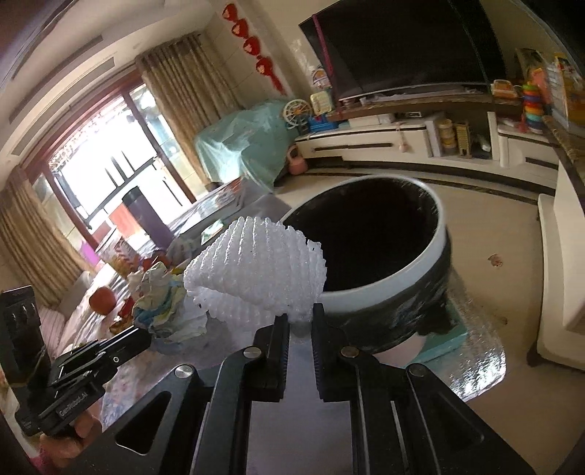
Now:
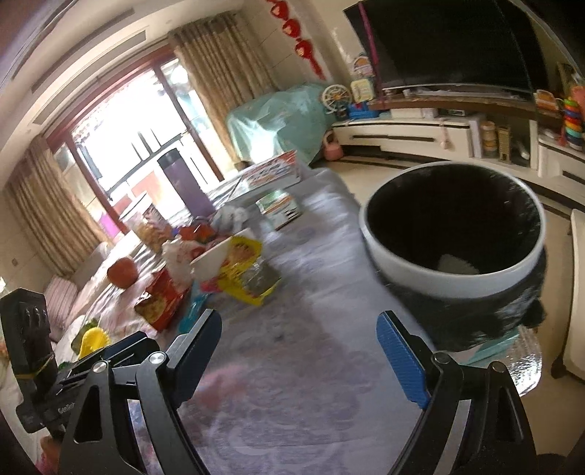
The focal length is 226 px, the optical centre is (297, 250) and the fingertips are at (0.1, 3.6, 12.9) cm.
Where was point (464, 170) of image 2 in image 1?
[377, 184]
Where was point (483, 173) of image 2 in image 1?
[395, 183]
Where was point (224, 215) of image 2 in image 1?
[176, 246]
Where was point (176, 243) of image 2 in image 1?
[138, 274]
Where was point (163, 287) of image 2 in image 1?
[130, 311]
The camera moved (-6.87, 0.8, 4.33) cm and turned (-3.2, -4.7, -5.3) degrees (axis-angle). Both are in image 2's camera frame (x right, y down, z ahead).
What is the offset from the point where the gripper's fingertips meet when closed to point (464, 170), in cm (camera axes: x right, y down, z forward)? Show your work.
In image 1: (377, 184)
Lens distortion: too large to triangulate
Depth by eye ≈ 19.3 cm
Right of the camera ≈ 19.1 cm
Down from the camera ≈ -9.1 cm
Offset = (right, down, depth) - fingertips = (19.1, -9.1, 19.3) - (0.1, 3.6, 12.9) = (19.0, -12.7, 6.4) cm
Between the fingers? no
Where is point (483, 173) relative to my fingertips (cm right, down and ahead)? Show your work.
In image 1: (395, 183)
Lens distortion: too large to triangulate
Depth by eye ≈ 17.6 cm
Right of the camera ≈ 20.8 cm
Down from the camera ≈ -8.7 cm
Offset = (right, down, depth) - fingertips = (20.8, -8.7, 17.6) - (0.1, 3.6, 12.9) = (20.7, -12.3, 4.7) cm
Between the fingers? no
